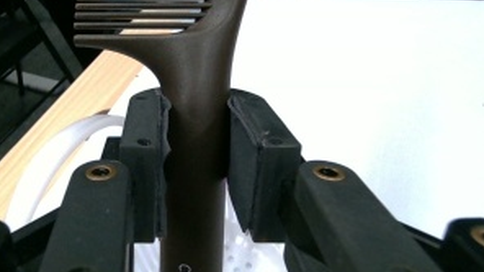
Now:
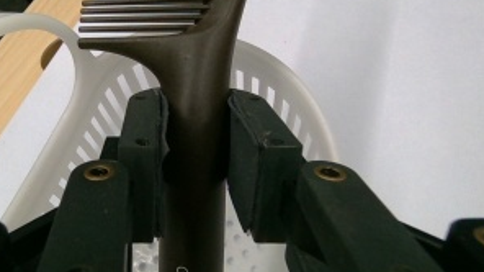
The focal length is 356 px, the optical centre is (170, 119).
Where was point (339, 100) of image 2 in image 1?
hidden
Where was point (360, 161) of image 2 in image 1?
hidden
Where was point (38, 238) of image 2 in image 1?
on the gripper
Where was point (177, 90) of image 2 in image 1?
on the gripper
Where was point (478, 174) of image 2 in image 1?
hidden
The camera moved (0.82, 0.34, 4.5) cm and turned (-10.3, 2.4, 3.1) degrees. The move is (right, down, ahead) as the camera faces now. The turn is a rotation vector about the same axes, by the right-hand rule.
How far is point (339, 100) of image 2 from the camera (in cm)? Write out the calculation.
Same point in image 1: hidden, so can't triangulate
Estimated depth ~ 21.1 cm
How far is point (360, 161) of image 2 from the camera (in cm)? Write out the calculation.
Same point in image 1: hidden, so can't triangulate
Estimated depth ~ 18.8 cm
